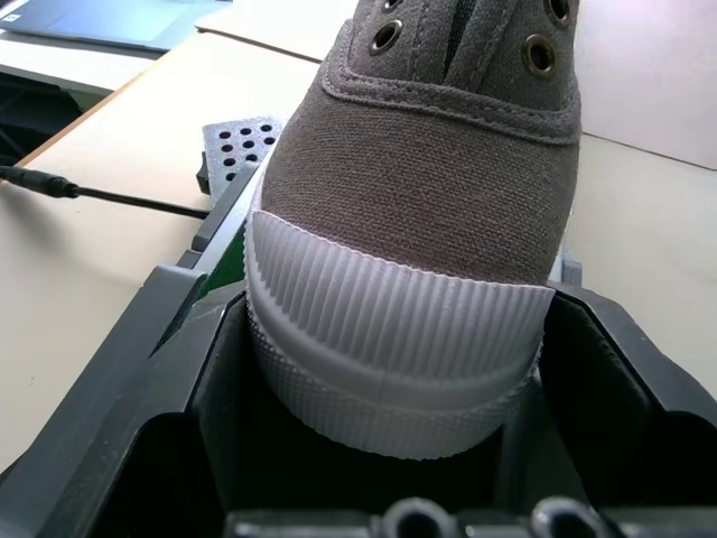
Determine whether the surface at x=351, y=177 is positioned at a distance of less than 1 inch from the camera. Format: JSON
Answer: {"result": false}
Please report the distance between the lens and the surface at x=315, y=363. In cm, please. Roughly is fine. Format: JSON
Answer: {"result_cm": 7}
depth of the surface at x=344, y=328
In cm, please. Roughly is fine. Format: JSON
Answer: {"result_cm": 7}
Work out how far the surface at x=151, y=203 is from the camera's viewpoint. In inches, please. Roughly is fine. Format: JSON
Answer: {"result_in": 8}
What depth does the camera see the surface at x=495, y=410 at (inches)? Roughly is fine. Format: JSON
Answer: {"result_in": 3}
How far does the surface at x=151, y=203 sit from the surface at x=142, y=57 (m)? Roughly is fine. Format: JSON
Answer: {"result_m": 0.30}
